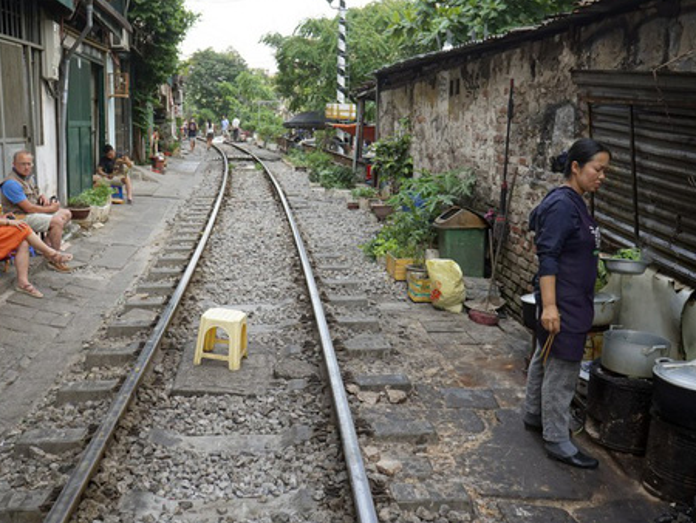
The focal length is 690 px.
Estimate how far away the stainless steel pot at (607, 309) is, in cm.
484.8
